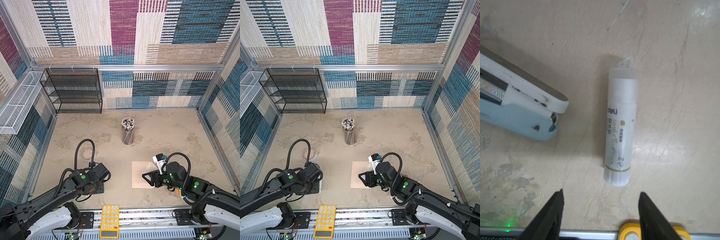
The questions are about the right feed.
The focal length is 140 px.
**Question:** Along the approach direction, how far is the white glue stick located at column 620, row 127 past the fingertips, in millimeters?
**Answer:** 40 mm in the pointing direction.

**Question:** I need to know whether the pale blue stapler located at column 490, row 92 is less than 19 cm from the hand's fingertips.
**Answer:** yes

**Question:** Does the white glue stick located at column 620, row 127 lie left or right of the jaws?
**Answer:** My answer: right.

